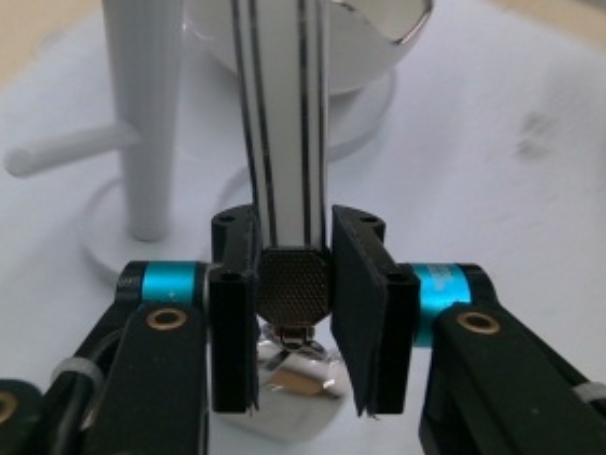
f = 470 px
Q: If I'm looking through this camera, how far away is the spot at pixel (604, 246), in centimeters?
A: Somewhere near 29.7 centimeters.
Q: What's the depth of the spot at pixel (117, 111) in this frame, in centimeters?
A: The spot at pixel (117, 111) sits about 13.6 centimeters away.
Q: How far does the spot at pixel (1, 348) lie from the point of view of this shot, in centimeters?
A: Roughly 16.8 centimeters from the viewpoint.
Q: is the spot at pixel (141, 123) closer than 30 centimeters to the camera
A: yes
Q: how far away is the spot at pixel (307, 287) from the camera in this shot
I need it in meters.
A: It's roughly 0.089 meters from the lens.
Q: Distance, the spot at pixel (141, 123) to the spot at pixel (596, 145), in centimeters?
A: Just about 33.3 centimeters.
